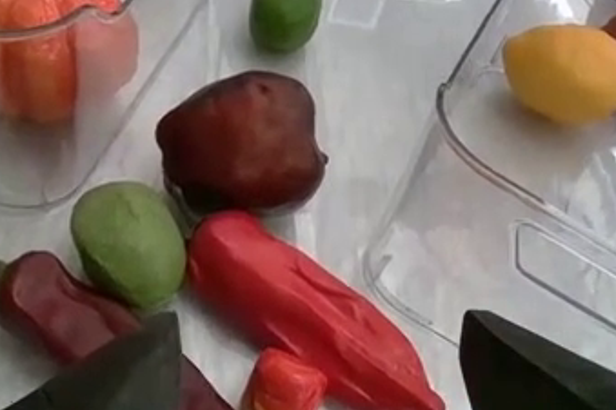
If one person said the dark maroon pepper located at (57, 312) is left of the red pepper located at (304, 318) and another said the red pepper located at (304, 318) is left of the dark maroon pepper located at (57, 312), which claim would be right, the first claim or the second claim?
the first claim
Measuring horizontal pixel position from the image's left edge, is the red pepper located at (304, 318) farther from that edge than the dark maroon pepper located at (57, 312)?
yes
